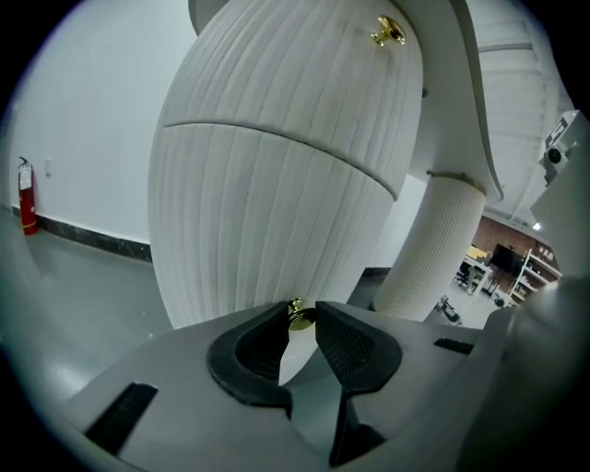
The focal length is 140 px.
What distance is the point at column 407, row 189 from the camera at, in cm? Round it.
73 cm
